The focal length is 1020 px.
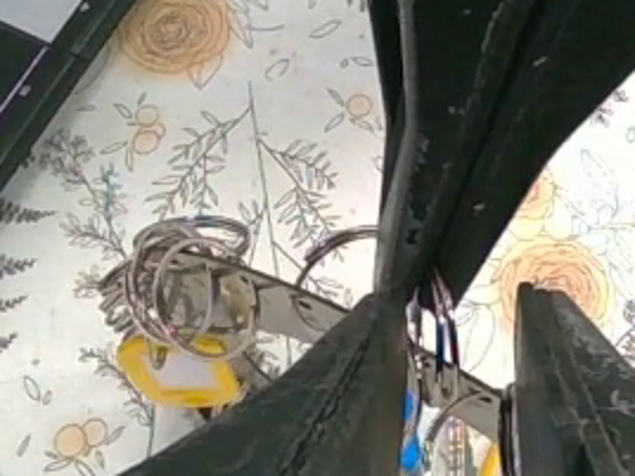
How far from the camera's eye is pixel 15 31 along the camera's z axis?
14.47 inches

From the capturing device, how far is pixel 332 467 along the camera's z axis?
84 millimetres

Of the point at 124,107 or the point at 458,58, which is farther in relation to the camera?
the point at 124,107

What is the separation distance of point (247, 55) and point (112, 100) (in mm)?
51

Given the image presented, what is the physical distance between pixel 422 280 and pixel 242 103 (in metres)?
0.236

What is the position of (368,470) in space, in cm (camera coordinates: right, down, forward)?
(0.6, 2.4, 10.8)

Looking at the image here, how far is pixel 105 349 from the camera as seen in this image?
1.140ft

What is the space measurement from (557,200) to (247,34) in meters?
0.132

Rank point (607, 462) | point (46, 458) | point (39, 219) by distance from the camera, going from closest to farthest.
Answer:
1. point (607, 462)
2. point (46, 458)
3. point (39, 219)

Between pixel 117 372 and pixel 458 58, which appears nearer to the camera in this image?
pixel 458 58

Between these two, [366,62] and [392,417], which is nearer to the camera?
[392,417]

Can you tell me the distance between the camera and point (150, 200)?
366mm

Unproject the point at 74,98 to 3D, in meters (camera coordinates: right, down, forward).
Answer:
(-0.086, -0.051, 0.381)

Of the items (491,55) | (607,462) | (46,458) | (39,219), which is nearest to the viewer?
(607,462)

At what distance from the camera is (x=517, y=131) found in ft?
0.414

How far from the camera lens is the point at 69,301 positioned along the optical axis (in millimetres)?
354

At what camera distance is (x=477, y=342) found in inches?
13.49

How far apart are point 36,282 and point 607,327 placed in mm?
193

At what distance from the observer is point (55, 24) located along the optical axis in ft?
1.207

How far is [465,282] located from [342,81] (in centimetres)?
23.8

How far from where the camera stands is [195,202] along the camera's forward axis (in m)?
0.364

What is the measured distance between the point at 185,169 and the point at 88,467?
0.343 feet

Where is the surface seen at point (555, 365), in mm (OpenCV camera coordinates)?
(26, 14, 109)
